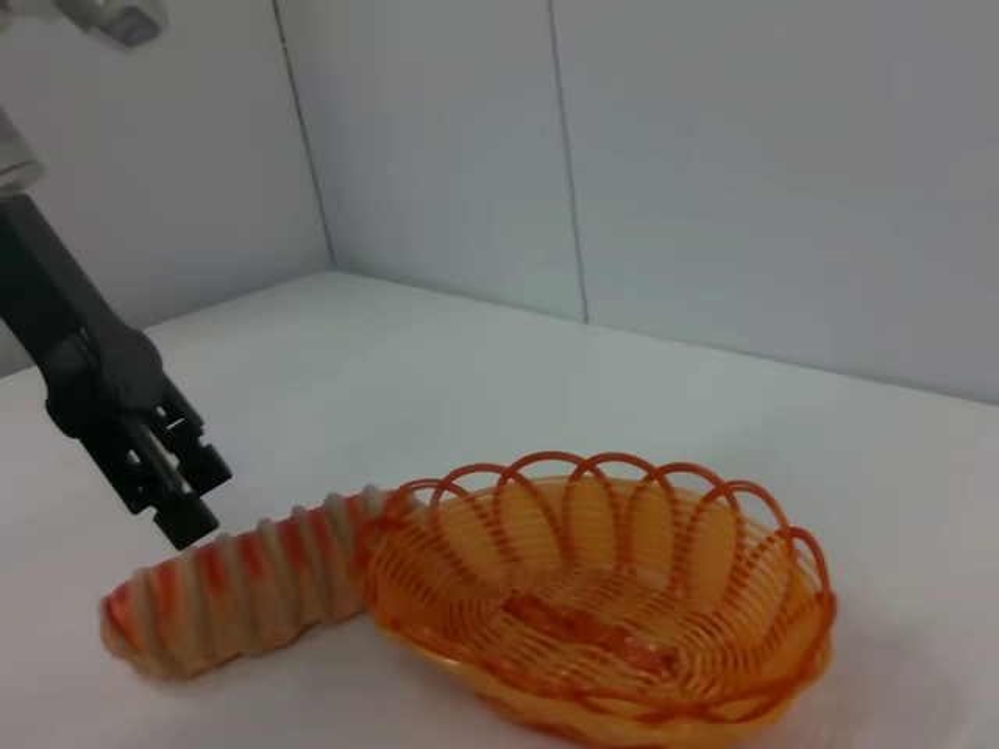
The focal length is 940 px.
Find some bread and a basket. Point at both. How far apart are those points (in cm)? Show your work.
Bread: pixel (238, 596), depth ≈ 39.8 cm
Basket: pixel (618, 612), depth ≈ 37.3 cm
Difference in the image plane ≈ 15.7 cm
Depth difference = 39.8 − 37.3 = 2.5 cm
Distance = √(difference in the image plane² + depth difference²) = √(15.7² + 2.5²) = 15.9 cm
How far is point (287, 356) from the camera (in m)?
0.797
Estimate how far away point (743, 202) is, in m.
0.582
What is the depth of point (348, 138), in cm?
93.5
